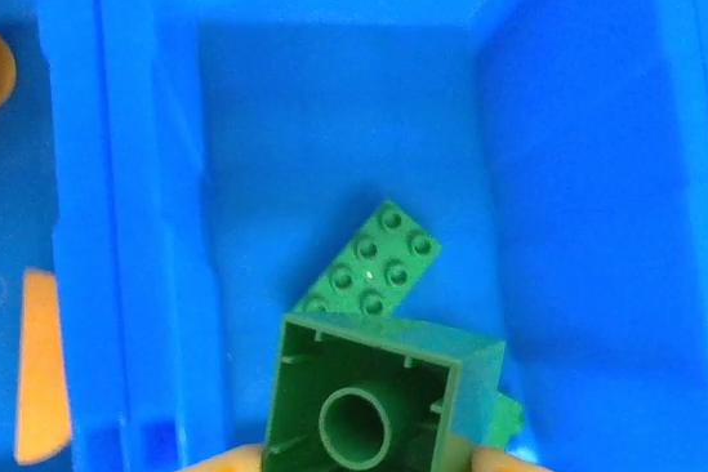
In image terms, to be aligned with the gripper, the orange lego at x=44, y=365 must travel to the right.
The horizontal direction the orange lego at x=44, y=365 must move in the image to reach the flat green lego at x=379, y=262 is right.
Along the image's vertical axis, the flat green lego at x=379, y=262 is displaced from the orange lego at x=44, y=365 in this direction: up.
